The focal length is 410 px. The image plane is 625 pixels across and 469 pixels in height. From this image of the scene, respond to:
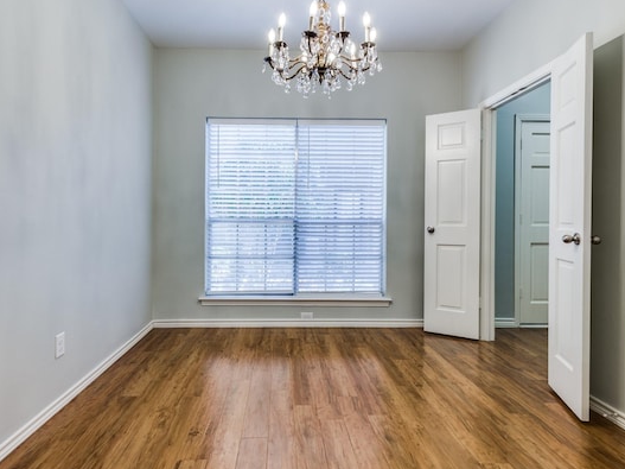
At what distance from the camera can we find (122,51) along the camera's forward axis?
10.4 feet

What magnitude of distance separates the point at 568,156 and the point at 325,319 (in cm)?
257

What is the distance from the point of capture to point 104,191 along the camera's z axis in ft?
9.31

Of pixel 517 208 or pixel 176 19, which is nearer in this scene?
pixel 176 19

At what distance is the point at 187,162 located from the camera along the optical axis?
13.2ft

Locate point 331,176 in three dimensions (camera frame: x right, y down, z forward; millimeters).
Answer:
(190, -592, 4129)

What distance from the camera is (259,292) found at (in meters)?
4.13

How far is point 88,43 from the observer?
2.58 metres

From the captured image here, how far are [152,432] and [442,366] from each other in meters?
2.01

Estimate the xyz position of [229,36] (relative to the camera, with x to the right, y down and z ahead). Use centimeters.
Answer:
(-77, -182, 370)

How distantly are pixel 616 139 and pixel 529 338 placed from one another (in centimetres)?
216

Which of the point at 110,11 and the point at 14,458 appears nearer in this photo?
the point at 14,458

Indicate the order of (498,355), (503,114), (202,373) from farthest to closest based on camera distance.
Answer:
(503,114) > (498,355) > (202,373)

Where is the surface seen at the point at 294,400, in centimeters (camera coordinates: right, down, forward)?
(-11, 97, 236)

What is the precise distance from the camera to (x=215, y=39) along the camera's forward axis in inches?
149

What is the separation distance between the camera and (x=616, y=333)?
2.22 metres

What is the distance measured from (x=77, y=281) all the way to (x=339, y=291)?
2.45m

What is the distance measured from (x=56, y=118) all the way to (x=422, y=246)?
10.9 ft

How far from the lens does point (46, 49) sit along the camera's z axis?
2109 mm

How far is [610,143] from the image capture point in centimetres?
229

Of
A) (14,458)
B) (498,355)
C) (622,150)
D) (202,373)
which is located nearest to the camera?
(14,458)

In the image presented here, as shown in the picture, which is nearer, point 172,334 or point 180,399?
point 180,399

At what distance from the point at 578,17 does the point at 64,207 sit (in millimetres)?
3264
